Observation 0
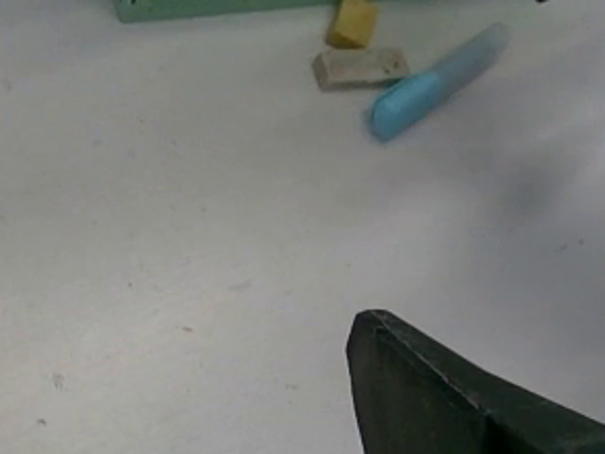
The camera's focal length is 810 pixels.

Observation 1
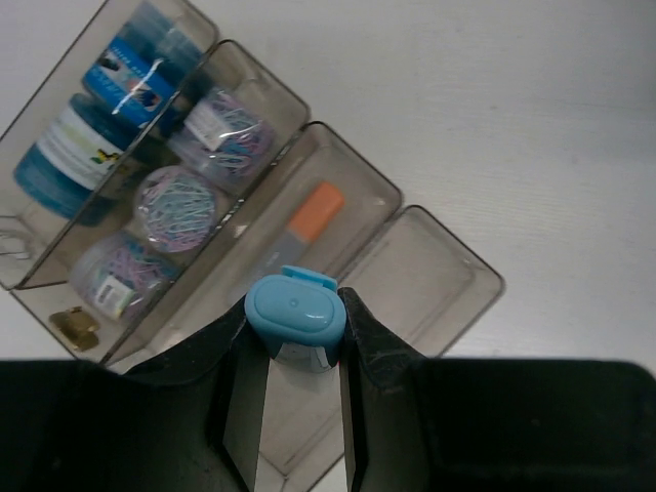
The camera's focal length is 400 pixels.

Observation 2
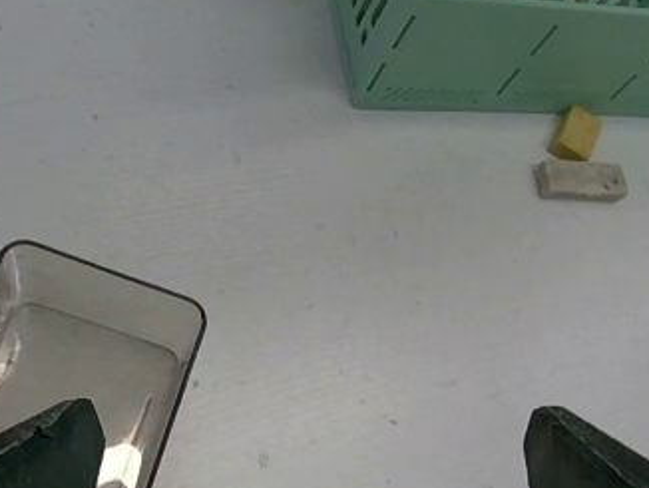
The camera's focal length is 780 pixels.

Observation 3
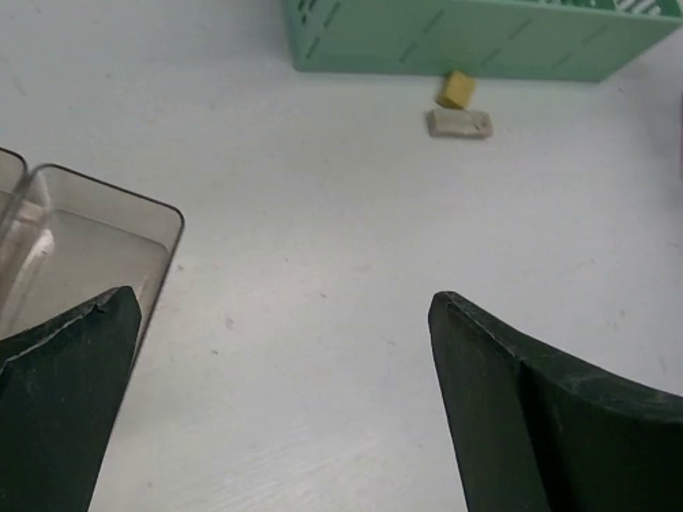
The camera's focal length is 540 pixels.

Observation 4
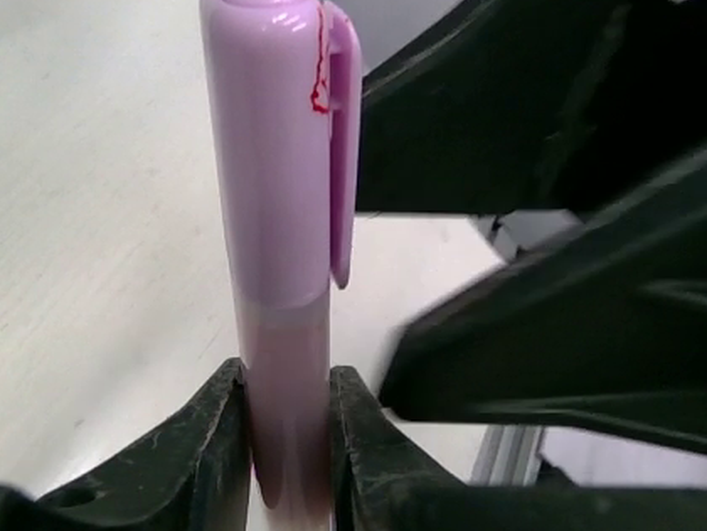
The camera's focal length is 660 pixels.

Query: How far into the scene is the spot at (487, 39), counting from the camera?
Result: 12.2 centimeters
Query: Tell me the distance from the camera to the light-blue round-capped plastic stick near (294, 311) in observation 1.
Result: 10.2 centimeters
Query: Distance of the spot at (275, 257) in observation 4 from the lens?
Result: 9.3 centimeters
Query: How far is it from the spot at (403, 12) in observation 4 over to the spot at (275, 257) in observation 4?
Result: 39.3 centimeters
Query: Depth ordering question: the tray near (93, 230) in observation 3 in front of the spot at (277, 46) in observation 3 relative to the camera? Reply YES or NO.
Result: YES
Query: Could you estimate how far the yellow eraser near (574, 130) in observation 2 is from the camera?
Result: 46.3 centimeters
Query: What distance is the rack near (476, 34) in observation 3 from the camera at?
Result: 40.8 centimeters
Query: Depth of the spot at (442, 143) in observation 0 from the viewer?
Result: 49.0 centimeters
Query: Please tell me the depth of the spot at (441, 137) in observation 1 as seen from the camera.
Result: 29.7 centimeters
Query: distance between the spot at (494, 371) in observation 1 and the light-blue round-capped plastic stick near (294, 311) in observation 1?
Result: 7.2 centimeters
